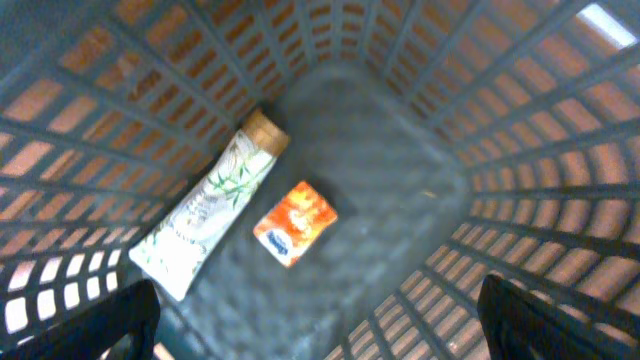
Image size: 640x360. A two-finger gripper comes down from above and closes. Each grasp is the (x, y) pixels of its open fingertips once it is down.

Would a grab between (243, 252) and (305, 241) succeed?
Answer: No

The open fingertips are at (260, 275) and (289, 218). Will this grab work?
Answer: No

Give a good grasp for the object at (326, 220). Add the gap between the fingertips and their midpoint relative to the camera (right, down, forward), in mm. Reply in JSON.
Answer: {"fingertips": [[271, 197], [321, 247]], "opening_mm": 75, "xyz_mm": [-26, 44, 346]}

